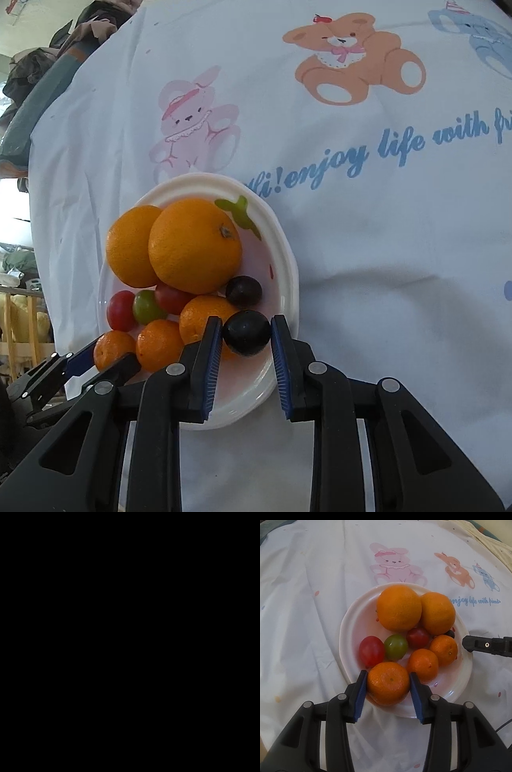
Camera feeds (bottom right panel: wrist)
Operator: the depth at the white plate at (x=349, y=628)?
[A] 14 cm
[B] 8 cm
[C] 47 cm
[D] 26 cm
Robot: A
Operator: What's the depth of point (x=388, y=591) in this frame?
[A] 24 cm
[B] 13 cm
[C] 79 cm
[D] 43 cm
Robot: B
Operator: i need the depth for the mandarin at (x=388, y=682)
[A] 10 cm
[B] 5 cm
[C] 2 cm
Robot: A
Operator: depth from camera for point (x=459, y=703)
[A] 15 cm
[B] 21 cm
Robot: A
Operator: Given 14 cm, is point (x=435, y=712) nearer the camera than that?
[A] Yes
[B] No
Robot: A
Operator: Can you tell how far point (x=465, y=555) is from the camera?
[A] 27 cm
[B] 17 cm
[C] 65 cm
[D] 42 cm
Robot: A
Operator: I want to know how far point (x=351, y=679) is from the camera.
[A] 21 cm
[B] 39 cm
[C] 71 cm
[D] 12 cm
Robot: D
